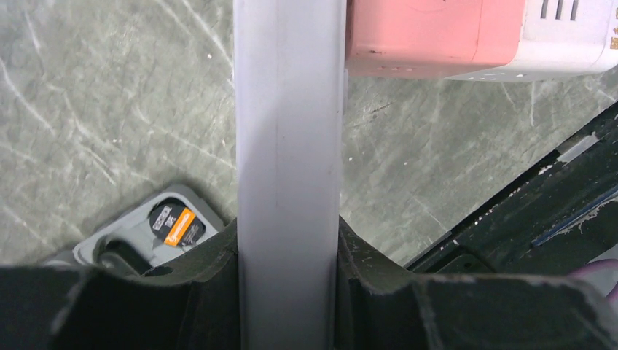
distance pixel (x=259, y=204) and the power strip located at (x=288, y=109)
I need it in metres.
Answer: 0.028
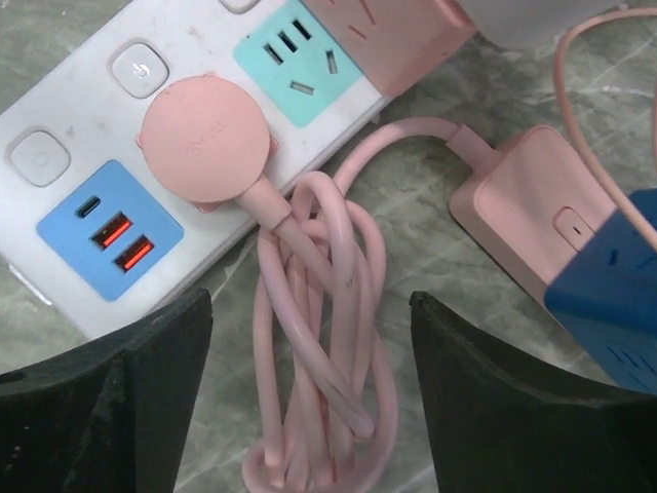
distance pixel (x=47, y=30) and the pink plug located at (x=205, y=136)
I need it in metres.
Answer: 0.094
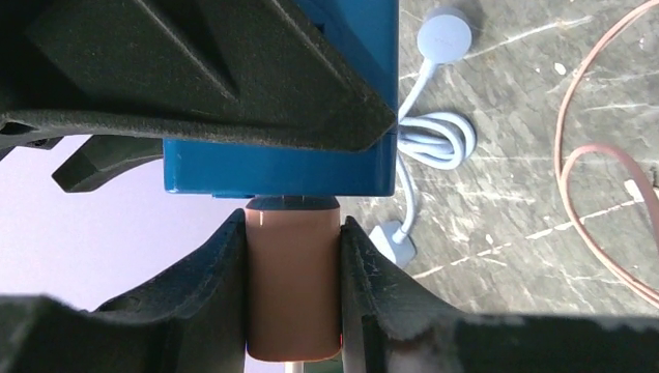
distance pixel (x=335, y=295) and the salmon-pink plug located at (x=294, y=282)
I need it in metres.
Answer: 0.012
